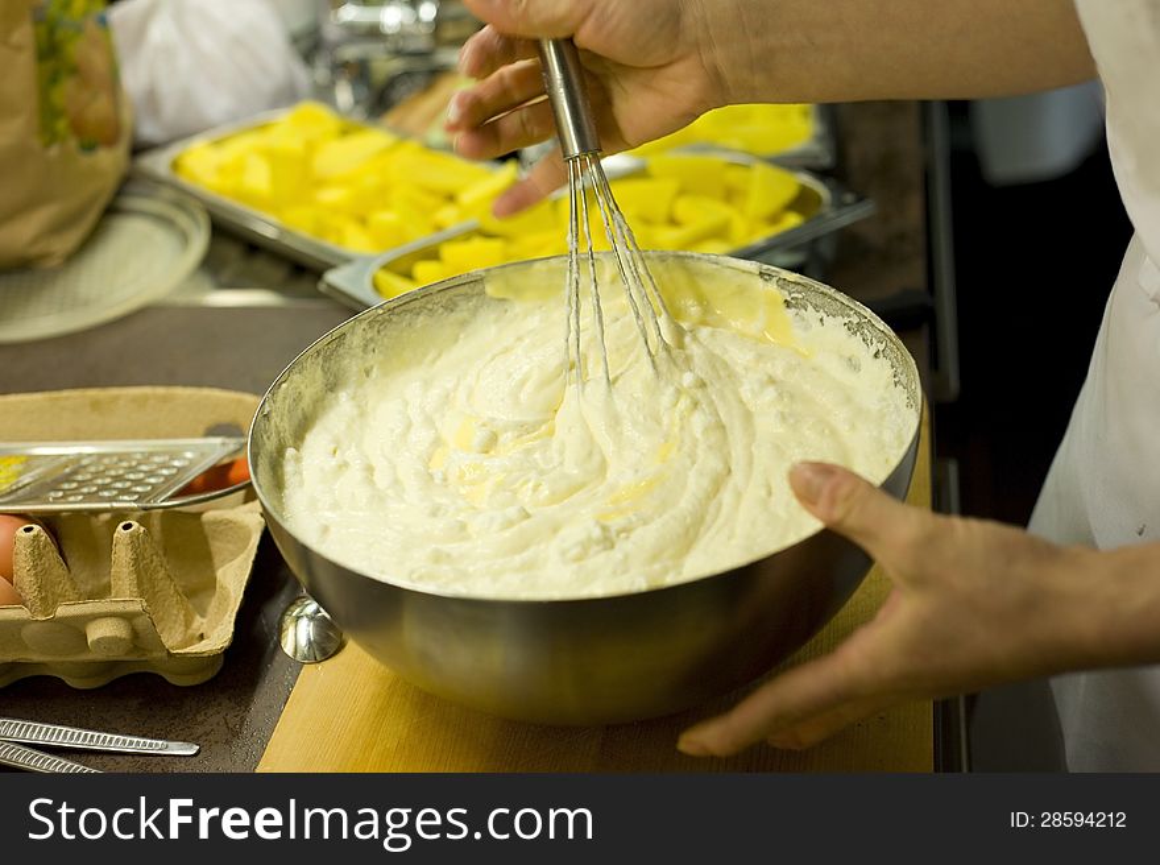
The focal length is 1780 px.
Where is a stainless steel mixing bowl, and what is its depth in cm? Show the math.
Location: (571, 633)
Edges: (265, 512), (845, 596)
Apparent size = √((845 - 265)² + (596 - 512)²) = 586 px
Actual size ≈ 25.9 cm
Depth = focal length × actual size / apparent size = 1780 × 25.9 / 586 = 78.7 cm
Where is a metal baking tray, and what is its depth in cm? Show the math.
Location: (796, 238)
Edges: (322, 277), (871, 202)
Apparent size = √((871 - 322)² + (277 - 202)²) = 554 px
Actual size ≈ 39.1 cm
Depth = focal length × actual size / apparent size = 1780 × 39.1 / 554 = 125.6 cm
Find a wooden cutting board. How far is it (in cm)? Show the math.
Location: (475, 741)
Edges: (269, 746), (928, 704)
Apparent size = √((928 - 269)² + (746 - 704)²) = 660 px
Actual size ≈ 32.1 cm
Depth = focal length × actual size / apparent size = 1780 × 32.1 / 660 = 86.6 cm
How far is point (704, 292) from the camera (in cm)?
97.9
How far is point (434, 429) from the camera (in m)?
0.921
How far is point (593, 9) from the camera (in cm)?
97.9
